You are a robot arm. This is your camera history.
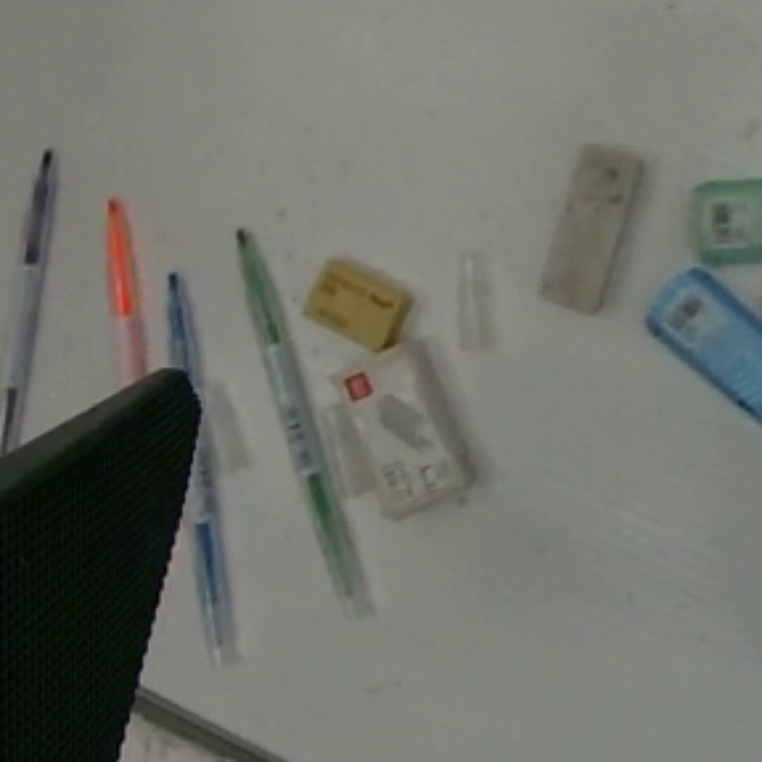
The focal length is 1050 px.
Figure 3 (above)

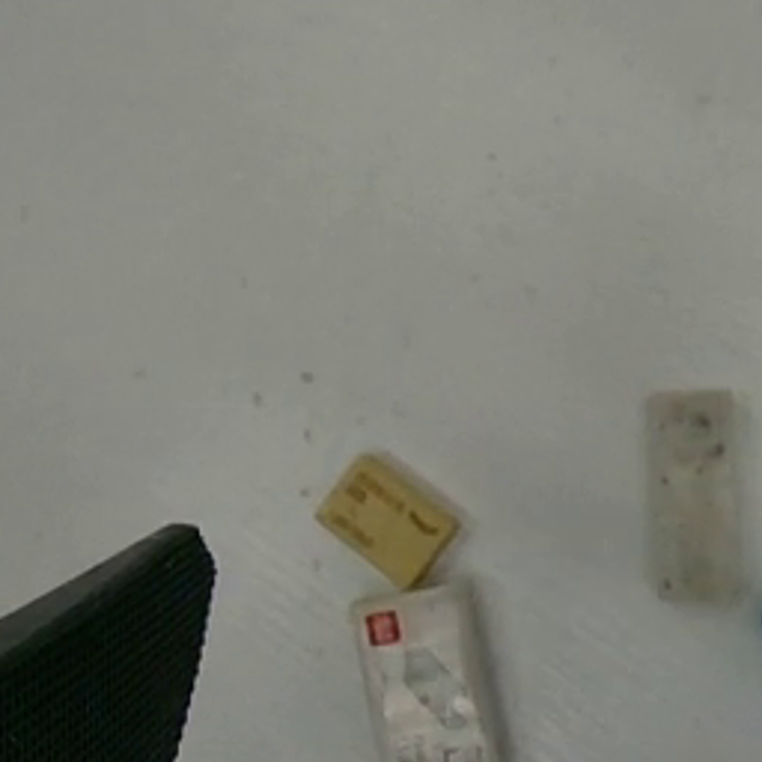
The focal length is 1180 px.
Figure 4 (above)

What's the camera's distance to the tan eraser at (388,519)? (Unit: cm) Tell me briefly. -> Depth: 31.0cm.
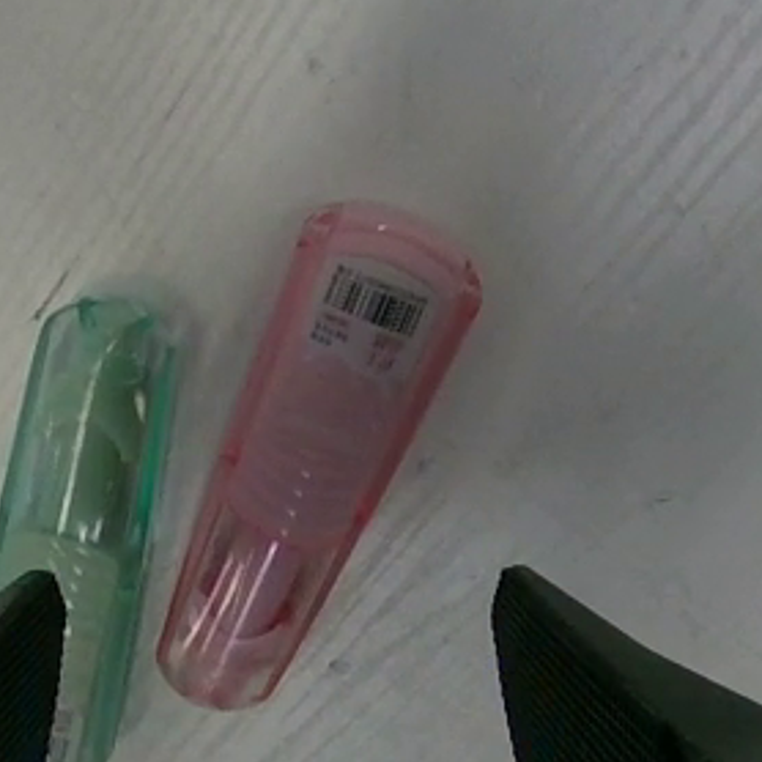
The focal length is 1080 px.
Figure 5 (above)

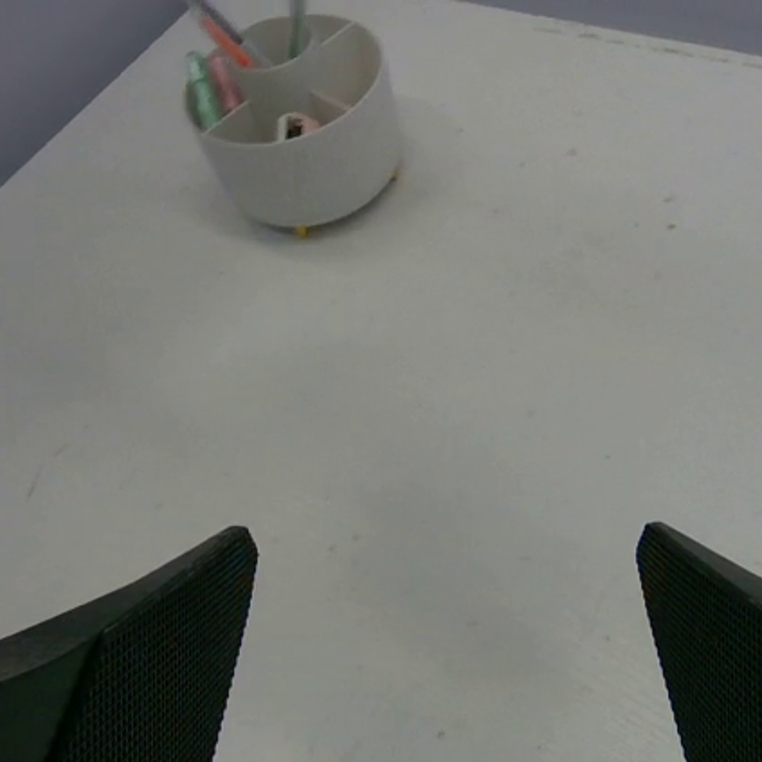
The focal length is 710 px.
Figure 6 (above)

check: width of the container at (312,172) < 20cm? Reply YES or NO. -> YES
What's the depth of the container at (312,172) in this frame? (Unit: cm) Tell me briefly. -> Roughly 48.7cm.
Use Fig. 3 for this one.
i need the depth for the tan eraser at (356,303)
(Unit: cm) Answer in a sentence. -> The tan eraser at (356,303) sits about 36.2cm away.
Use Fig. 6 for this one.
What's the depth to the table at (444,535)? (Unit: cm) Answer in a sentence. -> The camera is 41.4cm from the table at (444,535).
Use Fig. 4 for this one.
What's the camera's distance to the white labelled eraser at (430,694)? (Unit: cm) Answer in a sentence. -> That's 30.1cm.
